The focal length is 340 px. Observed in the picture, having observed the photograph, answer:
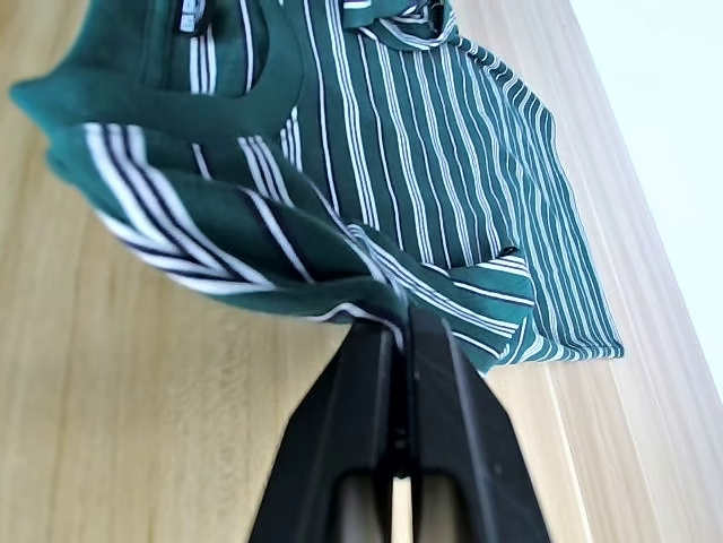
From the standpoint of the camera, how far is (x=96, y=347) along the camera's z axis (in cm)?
12.2

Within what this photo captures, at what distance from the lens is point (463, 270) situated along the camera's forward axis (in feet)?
0.702

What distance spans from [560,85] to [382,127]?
43.2 centimetres

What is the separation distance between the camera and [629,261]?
479mm

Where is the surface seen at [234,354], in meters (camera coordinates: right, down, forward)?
(-0.056, 0.027, 0.144)

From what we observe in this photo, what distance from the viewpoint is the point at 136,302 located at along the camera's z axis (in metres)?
0.131

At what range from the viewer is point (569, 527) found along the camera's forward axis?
0.825 feet

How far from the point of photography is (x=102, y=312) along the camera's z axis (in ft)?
0.410

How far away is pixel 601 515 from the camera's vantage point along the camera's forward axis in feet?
0.913

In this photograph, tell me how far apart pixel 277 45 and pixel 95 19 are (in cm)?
7.9

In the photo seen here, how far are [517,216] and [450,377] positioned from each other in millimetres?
266

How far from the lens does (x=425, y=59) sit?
27.4 centimetres

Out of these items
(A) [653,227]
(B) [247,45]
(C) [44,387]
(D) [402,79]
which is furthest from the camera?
(A) [653,227]

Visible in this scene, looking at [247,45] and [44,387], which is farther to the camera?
[247,45]

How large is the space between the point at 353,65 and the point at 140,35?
11.8 cm

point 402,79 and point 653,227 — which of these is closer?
point 402,79

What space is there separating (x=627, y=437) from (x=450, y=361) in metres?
0.382

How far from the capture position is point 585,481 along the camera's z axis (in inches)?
10.97

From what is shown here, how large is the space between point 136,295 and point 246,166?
0.067 metres

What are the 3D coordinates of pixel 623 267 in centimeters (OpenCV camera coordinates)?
(34.2, -3.2, 46.2)

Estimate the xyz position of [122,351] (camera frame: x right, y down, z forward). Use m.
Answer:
(-0.090, 0.022, 0.125)

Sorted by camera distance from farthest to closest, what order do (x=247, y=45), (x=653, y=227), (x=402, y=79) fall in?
(x=653, y=227) → (x=402, y=79) → (x=247, y=45)

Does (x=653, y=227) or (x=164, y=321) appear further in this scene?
(x=653, y=227)
